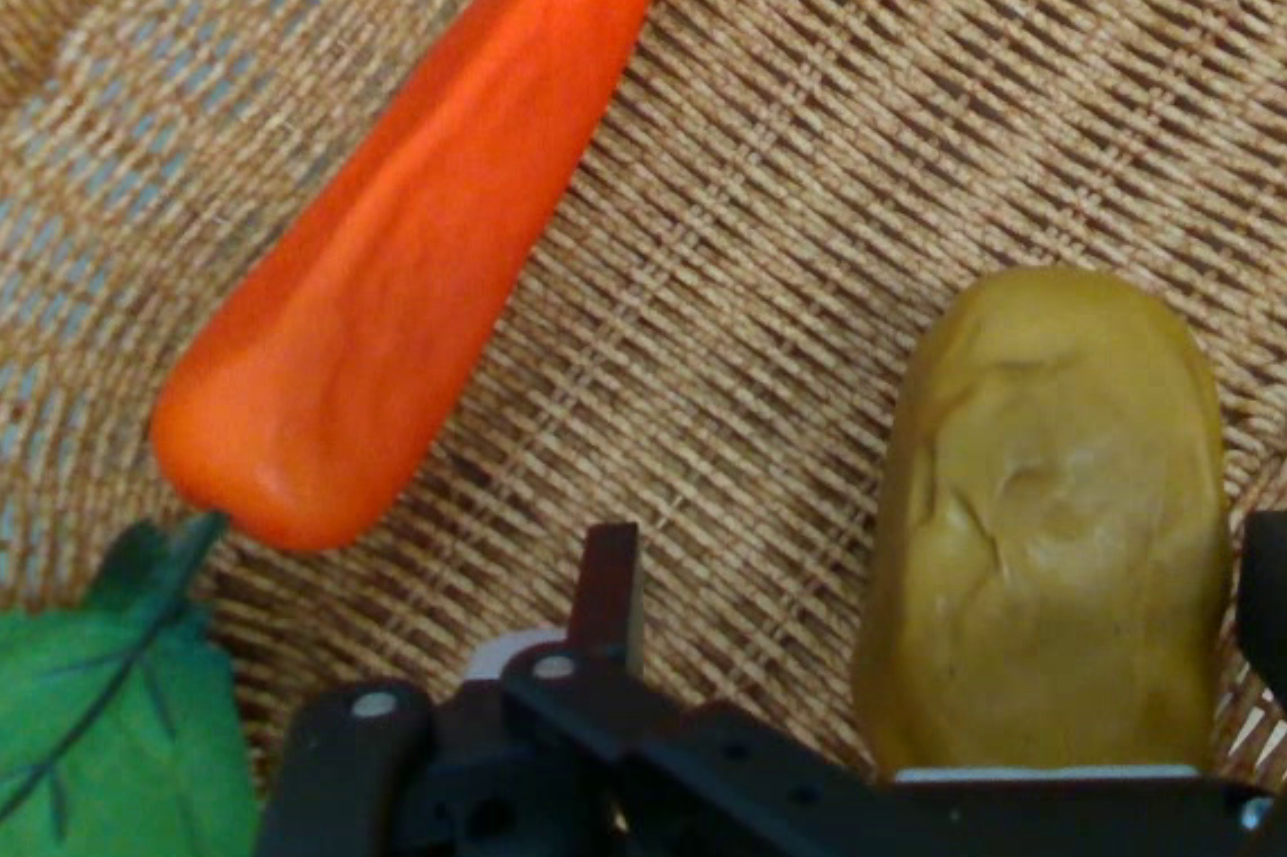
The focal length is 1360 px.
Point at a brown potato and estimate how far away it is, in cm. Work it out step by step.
Pixel: (1054, 518)
Endpoints: (878, 512), (1230, 543)
Span in pixels = sqrt((1230 - 878)^2 + (543 - 512)^2) = 353 px
True span: about 5.0 cm
Distance from the camera = focal length * true span / span in pixels = 1360 * 5.0 / 353 = 19.3 cm
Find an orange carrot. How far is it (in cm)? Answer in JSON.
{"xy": [426, 228], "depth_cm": 23.1}
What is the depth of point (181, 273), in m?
0.264
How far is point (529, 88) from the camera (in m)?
0.244
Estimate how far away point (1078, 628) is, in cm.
18.8
